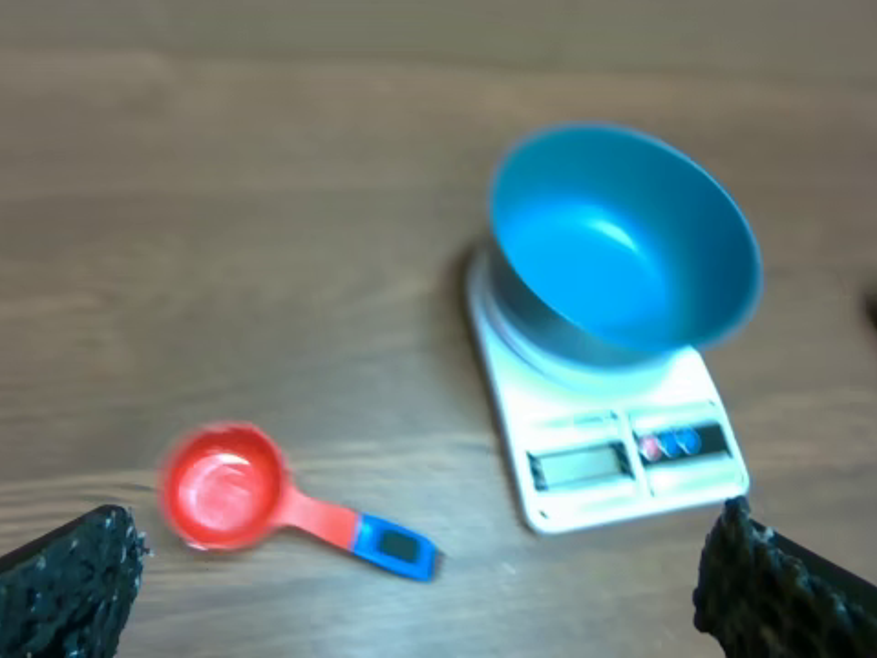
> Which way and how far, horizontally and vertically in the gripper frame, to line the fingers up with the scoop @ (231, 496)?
left: 10.8 centimeters / down: 15.1 centimeters
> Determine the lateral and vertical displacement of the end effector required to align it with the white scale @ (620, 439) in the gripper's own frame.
right: 12.0 centimeters / down: 15.3 centimeters
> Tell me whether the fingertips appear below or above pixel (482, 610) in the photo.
above
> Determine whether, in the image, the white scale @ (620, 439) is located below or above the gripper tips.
above
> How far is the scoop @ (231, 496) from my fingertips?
25.8 centimeters
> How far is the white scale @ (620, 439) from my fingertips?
30.3 centimeters
